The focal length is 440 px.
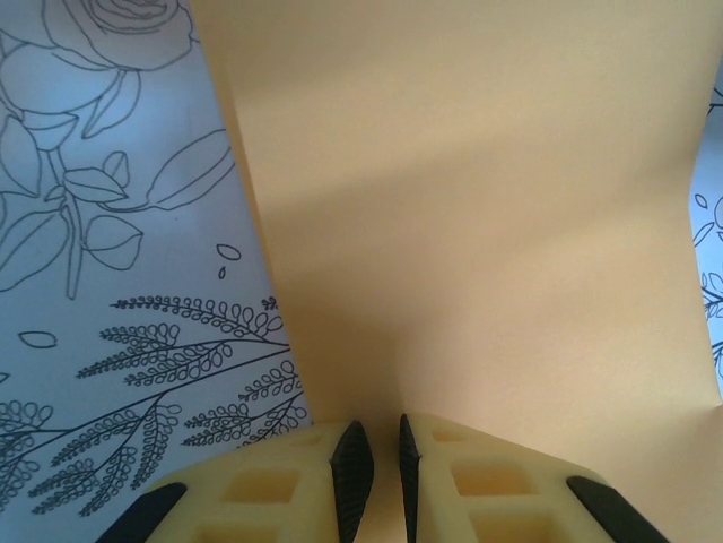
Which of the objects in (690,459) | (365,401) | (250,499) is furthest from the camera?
(690,459)

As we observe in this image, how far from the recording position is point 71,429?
0.077m

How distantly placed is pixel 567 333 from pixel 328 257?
5.7 cm

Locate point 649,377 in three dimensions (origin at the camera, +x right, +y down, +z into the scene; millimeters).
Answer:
(69, 26, 106)

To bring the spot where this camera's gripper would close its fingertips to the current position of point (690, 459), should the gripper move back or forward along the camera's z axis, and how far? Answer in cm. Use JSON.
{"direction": "forward", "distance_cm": 1.9}

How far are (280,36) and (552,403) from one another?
9.5 cm

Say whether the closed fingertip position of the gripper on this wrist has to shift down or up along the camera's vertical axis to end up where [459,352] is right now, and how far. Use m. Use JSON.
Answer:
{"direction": "up", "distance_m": 0.017}

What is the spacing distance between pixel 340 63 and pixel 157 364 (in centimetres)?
6.4

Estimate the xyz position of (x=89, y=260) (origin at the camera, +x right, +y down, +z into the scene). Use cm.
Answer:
(-4.7, -0.2, 7.5)

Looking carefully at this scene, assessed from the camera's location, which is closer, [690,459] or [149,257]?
[149,257]

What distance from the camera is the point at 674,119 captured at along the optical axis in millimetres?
100

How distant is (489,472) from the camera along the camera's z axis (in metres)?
0.070

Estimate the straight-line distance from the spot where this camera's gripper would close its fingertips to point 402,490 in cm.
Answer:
1.4

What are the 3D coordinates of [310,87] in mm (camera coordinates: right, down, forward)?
(-10, -33, 79)

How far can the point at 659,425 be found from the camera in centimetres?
10.9

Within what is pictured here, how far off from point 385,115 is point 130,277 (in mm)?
55

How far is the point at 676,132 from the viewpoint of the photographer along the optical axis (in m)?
0.100

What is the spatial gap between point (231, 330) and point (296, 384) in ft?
0.054

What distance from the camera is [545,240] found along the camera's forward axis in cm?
9.5

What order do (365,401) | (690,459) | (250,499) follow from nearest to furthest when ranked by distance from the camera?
(250,499) < (365,401) < (690,459)

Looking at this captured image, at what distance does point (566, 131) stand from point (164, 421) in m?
0.099

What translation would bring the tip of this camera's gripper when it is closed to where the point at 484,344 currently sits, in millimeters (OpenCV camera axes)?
(24, -19, 0)

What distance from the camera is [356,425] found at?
0.281 feet

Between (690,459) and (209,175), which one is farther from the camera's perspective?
(690,459)

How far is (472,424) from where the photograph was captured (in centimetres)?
9.6

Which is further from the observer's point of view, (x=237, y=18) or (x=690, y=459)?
(x=690, y=459)

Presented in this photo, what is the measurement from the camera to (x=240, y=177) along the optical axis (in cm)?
7.9
